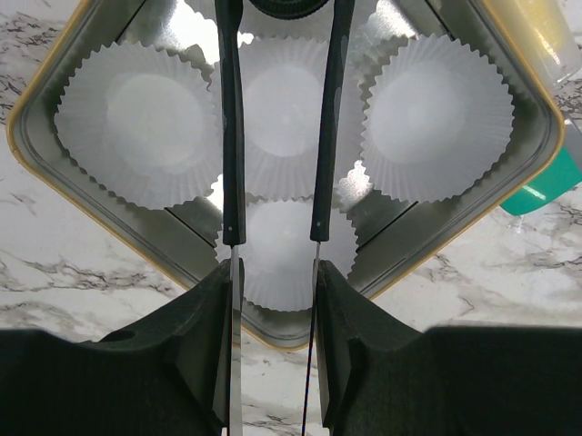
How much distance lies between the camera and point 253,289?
223mm

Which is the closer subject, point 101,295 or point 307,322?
point 307,322

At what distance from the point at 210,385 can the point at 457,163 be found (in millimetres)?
169

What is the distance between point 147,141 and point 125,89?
2.9 cm

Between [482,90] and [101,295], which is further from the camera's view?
[101,295]

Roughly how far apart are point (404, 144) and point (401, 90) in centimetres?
3.1

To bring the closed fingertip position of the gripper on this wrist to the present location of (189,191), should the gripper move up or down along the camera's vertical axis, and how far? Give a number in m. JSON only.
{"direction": "up", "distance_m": 0.036}

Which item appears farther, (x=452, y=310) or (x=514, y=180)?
(x=452, y=310)

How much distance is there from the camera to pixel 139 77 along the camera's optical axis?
18.8 cm

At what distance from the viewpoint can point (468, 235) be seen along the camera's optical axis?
235 millimetres

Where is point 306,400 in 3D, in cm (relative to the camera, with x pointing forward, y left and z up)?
(29.5, -1.0, -14.8)

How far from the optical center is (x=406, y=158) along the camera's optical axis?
21.1cm

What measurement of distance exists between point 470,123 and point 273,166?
114mm

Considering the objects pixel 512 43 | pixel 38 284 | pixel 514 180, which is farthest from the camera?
pixel 38 284

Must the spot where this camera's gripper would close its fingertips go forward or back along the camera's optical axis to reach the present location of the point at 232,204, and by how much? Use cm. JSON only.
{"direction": "back", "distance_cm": 3.1}

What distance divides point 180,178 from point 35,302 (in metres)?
0.162

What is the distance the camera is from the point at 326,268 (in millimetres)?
128

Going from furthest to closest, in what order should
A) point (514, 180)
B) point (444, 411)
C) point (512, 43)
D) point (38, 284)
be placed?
point (38, 284) > point (514, 180) > point (512, 43) > point (444, 411)

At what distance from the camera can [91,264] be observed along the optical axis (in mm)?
247

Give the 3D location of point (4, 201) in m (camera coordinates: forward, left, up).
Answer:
(0.227, 0.187, 0.014)

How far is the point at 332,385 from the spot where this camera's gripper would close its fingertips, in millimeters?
66

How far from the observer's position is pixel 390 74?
0.187 meters

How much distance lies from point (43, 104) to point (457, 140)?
215 mm

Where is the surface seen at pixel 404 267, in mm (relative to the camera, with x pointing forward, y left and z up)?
(183, -56, -23)

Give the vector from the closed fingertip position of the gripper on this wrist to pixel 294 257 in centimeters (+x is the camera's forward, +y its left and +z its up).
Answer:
(9.3, -0.7, -0.5)

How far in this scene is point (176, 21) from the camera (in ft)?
0.598

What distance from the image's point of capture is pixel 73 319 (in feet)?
0.880
